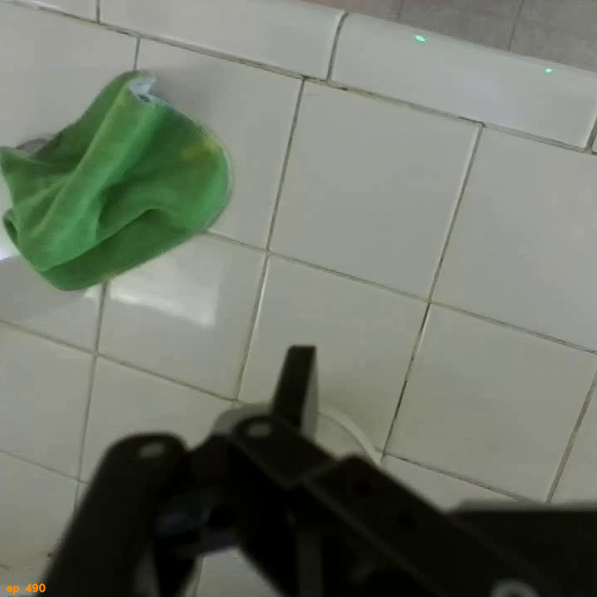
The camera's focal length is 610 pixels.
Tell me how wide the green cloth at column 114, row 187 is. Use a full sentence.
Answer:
The span of the green cloth at column 114, row 187 from edge to edge is 101 millimetres.
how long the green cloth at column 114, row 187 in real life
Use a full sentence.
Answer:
The actual length of the green cloth at column 114, row 187 is close to 144 millimetres.
